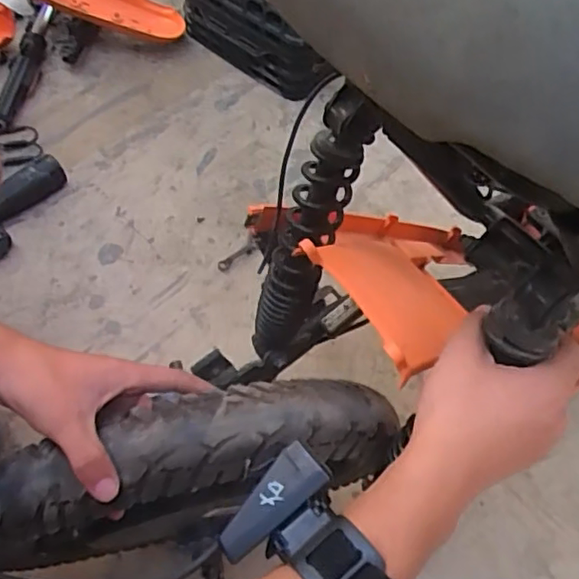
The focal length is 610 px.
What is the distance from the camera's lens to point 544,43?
212 millimetres

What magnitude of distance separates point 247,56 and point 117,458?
0.866 meters

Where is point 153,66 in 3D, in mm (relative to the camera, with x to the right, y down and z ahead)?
(-256, -417, 1115)

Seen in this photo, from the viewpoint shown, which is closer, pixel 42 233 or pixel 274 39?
pixel 42 233

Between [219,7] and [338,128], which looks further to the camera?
[219,7]

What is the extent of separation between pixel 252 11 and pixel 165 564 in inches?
32.81

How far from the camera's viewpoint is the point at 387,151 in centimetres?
102.9

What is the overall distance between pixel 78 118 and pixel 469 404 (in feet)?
2.987

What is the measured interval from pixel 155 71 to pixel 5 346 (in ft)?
2.739

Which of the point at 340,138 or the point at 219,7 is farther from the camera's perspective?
the point at 219,7

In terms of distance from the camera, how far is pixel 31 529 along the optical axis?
1.342ft

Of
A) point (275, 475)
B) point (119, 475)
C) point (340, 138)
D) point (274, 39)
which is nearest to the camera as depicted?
point (275, 475)

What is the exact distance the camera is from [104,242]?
91.7 cm

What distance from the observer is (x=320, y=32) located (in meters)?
0.300

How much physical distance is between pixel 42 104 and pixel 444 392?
932 millimetres

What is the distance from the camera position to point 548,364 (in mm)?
359

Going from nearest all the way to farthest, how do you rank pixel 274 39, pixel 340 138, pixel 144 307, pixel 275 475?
pixel 275 475, pixel 340 138, pixel 144 307, pixel 274 39

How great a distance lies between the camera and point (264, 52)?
1.042m

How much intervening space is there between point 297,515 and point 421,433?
80 mm

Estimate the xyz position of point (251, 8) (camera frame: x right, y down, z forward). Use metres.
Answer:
(-0.064, -0.470, 0.988)

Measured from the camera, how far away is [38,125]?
39.62 inches

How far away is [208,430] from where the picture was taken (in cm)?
40.5

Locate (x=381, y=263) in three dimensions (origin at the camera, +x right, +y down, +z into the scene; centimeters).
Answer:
(7.6, -2.2, 49.9)
